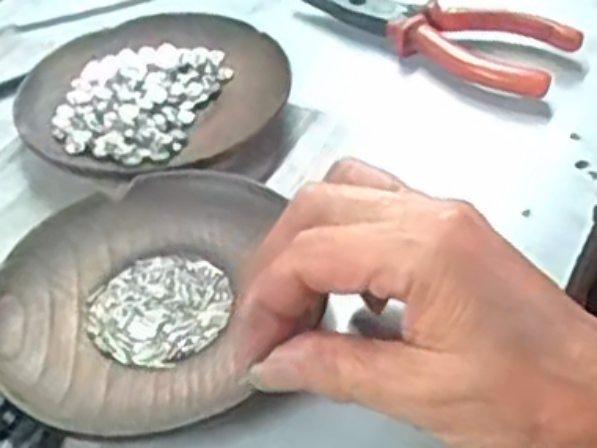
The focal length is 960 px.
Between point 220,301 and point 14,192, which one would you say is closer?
point 220,301

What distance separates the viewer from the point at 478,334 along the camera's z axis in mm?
260

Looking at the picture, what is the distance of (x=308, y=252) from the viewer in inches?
10.92

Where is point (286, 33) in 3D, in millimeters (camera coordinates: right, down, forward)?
(-6, -100, 505)

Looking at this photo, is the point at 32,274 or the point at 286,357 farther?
the point at 32,274

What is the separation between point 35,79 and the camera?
1.438ft

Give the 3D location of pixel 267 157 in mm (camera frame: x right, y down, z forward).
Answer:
(-13, -28, 415)

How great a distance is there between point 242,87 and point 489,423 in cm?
21.9

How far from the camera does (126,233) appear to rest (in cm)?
37.3

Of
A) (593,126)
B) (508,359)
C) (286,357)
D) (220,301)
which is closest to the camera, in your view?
(508,359)

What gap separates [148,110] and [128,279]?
0.094m

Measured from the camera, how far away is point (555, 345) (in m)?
0.265

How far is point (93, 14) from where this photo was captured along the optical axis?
20.15 inches

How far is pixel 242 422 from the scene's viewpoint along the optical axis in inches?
12.37

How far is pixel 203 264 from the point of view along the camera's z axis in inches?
14.10

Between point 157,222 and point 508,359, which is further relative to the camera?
point 157,222

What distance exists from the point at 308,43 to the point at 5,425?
25.8cm

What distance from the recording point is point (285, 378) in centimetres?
29.2

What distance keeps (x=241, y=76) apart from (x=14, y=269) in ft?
0.457

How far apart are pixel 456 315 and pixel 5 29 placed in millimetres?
336

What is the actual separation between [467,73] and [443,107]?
0.021 m

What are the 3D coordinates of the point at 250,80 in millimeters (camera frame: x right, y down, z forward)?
(-21, -65, 435)

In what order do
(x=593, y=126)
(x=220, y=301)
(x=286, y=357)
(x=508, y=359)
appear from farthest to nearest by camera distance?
(x=593, y=126), (x=220, y=301), (x=286, y=357), (x=508, y=359)
